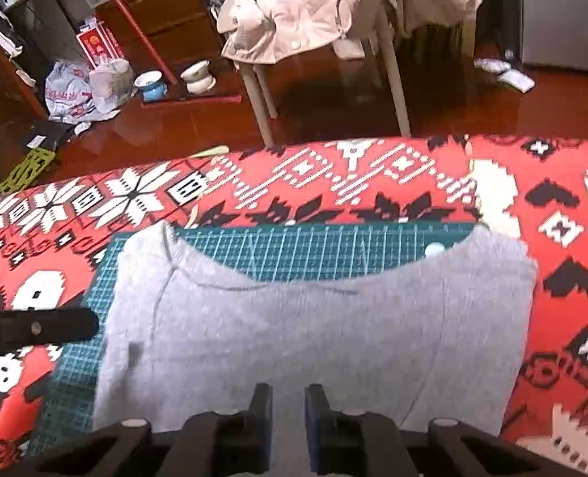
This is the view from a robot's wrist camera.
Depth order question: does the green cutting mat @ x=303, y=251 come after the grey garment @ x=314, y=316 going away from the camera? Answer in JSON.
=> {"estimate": true}
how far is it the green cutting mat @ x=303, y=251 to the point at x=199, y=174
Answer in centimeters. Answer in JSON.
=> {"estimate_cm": 14.6}
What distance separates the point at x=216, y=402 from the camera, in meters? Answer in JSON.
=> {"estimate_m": 0.205}
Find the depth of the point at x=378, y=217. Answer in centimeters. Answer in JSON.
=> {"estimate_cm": 28.9}
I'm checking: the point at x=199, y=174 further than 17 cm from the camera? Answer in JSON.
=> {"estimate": true}
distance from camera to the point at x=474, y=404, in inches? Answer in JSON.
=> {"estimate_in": 6.7}
